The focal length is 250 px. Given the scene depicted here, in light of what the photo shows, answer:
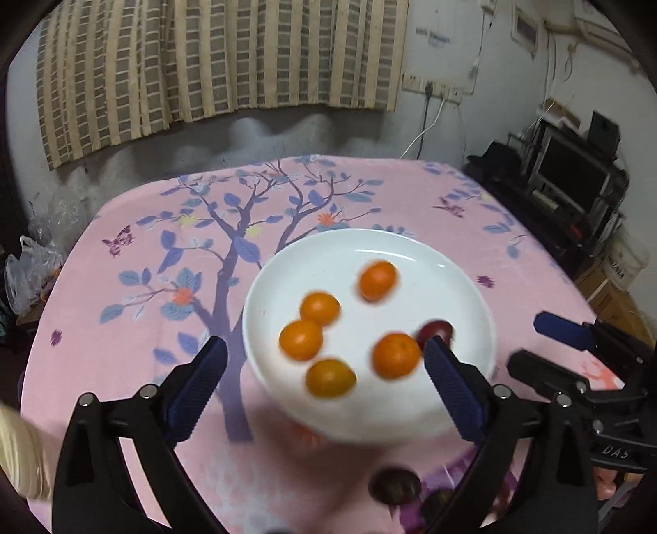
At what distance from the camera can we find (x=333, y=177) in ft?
1.556

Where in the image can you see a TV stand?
(575, 180)

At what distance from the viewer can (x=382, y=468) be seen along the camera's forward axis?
154 millimetres

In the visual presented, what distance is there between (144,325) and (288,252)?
0.626 ft

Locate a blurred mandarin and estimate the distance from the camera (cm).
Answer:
(397, 355), 19.4 cm

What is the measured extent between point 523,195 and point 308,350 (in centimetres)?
109.5

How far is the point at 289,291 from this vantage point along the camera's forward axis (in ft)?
0.889

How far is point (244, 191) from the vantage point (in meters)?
0.425

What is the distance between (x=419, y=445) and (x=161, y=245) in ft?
1.309

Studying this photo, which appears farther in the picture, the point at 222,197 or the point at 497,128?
the point at 497,128

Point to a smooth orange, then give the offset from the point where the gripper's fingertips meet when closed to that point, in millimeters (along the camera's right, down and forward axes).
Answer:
(330, 377), offset (5, 46, 49)

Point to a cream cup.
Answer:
[16, 452]

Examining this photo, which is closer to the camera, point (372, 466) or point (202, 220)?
point (372, 466)

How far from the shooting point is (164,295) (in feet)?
0.850

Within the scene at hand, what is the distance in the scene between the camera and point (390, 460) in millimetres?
159

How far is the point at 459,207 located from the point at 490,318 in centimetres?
30.4

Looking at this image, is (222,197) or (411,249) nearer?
(411,249)

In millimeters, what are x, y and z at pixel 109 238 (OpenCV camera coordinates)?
(-372, -56, 316)

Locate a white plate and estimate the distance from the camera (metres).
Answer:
(417,409), 0.186 metres

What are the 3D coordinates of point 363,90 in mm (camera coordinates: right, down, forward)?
(134, -619, 706)

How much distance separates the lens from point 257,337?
21.5cm

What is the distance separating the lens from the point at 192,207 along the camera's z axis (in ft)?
1.248
